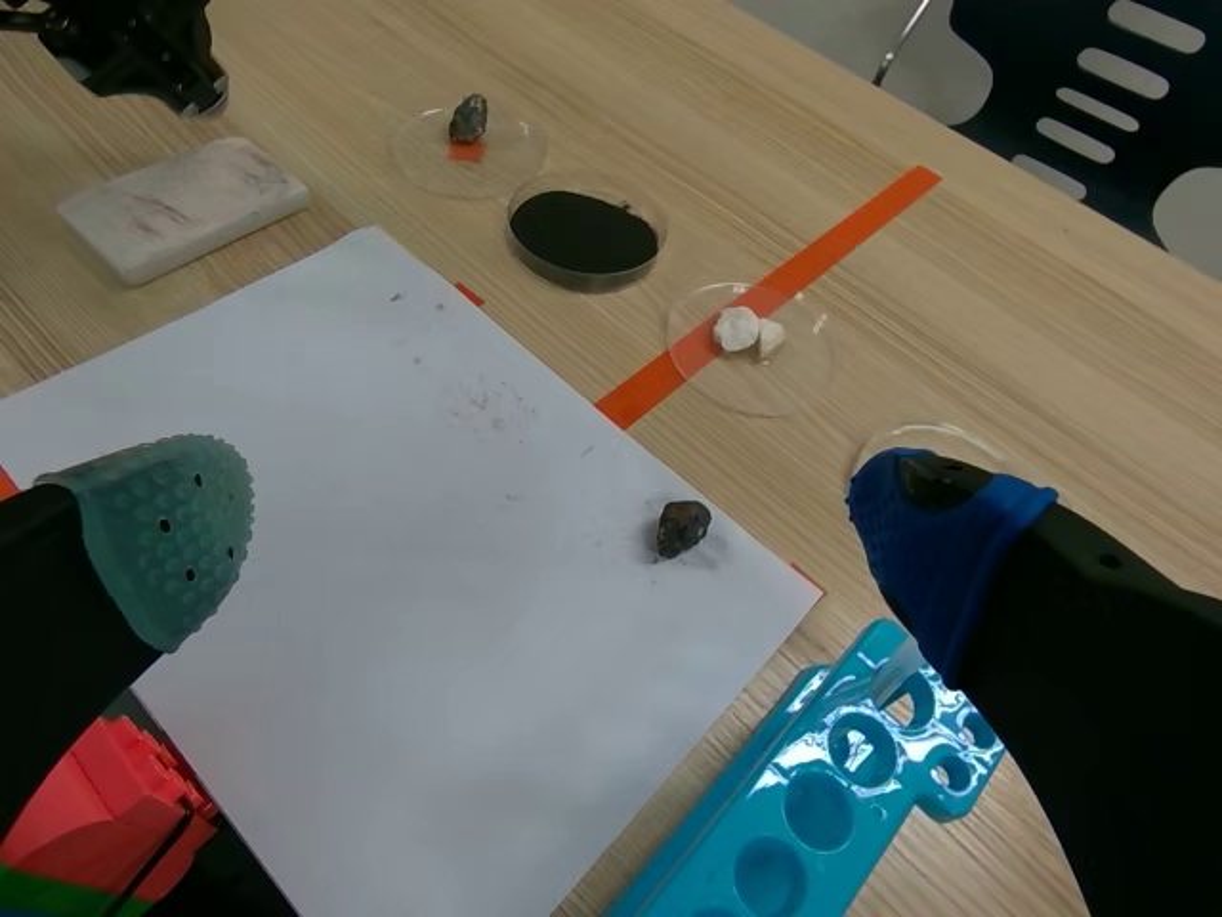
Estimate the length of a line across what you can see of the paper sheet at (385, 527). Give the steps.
True size ~ 21.1 cm
Opposite edges: (189, 759), (532, 356)
Size in the image = sqrt((532 - 189)**2 + (759 - 356)**2) = 529 px
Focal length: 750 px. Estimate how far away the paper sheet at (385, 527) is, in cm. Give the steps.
Depth = focal length * true size / size in the image = 750 * 21.1 / 529 = 29.9 cm
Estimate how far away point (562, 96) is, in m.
0.487
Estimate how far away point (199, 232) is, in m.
0.357
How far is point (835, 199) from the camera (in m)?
0.466
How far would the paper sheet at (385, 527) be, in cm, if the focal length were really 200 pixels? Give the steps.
Depth = focal length * true size / size in the image = 200 * 21.1 / 529 = 8.0 cm
